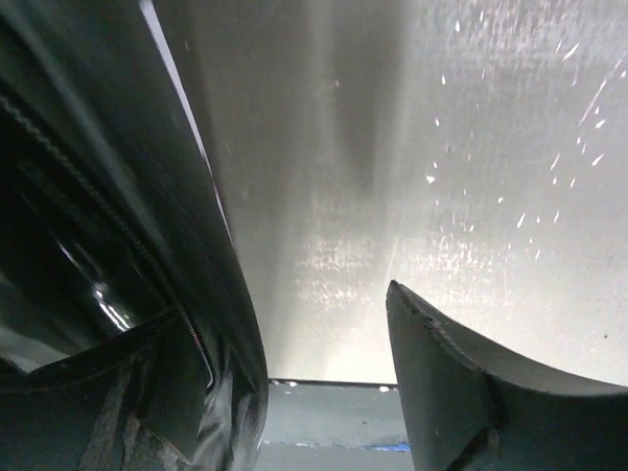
Guess how far point (398, 233) is from the lens. (Unit: cm) Number only. 17.0
Which is the far one, point (288, 205) or point (53, 27)? point (288, 205)
Which is the closer of the two, point (458, 291) or point (165, 339)? point (165, 339)
Tell me how far into the scene point (306, 428) sits, measured from the camera. (Unit: cm) Number only. 27.2
What depth does the camera see point (347, 103) at, in cm? Number only. 13.9
